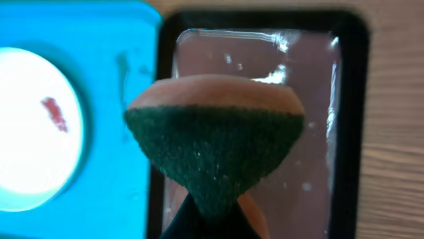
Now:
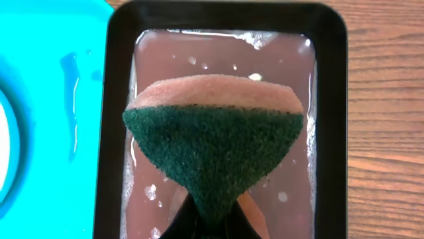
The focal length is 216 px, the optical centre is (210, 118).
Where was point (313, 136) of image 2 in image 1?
[334, 127]
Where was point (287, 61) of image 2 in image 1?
[313, 58]
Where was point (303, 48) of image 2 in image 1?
[331, 46]
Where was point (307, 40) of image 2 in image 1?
[335, 38]
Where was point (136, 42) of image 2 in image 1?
[177, 40]
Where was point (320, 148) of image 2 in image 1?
[340, 138]
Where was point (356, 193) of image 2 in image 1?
[373, 180]
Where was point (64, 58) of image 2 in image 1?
[117, 56]
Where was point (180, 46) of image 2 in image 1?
[216, 44]
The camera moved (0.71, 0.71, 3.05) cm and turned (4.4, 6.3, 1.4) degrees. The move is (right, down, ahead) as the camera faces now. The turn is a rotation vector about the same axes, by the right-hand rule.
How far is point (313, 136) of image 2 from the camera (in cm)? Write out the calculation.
Match in image 1: (334, 127)
Lens distortion: small
Corrected for the turn = (334, 127) rotated by (-4.4, -6.3, -1.4) degrees = (305, 140)
Parallax in x = 305 − 313 = -8 px, too small to triangulate
Depth ≈ 19.4 cm
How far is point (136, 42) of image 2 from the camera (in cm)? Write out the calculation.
Match in image 1: (177, 40)
Lens distortion: small
Corrected for the turn = (177, 40) rotated by (-4.4, -6.3, -1.4) degrees = (152, 58)
Parallax in x = 152 − 136 = 16 px
Pixels from centre = 152 − 210 = -58 px
Depth = (focal length × move right − pixels from centre × move ahead) / parallax = (216 × 0.71 − (-58) × 3.05) / 16 = (153.36 − (-176.9)) / 16 = 330.26 / 16 = 20.6 cm
